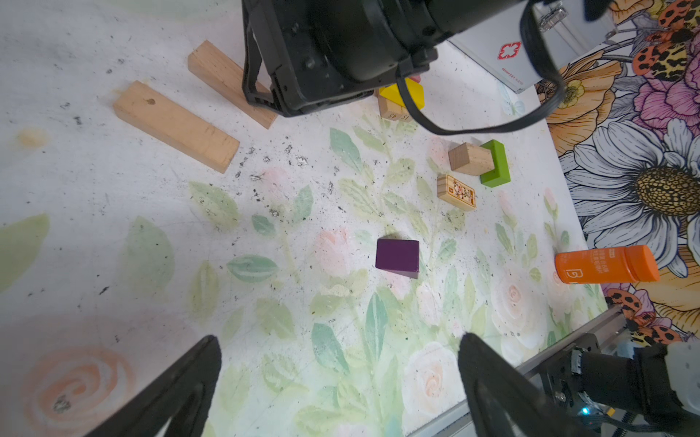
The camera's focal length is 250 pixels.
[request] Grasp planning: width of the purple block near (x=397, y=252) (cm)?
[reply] 4.2 centimetres
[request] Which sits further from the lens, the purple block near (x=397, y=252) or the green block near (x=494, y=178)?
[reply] The green block
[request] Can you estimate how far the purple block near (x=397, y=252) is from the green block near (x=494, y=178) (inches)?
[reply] 9.0 inches
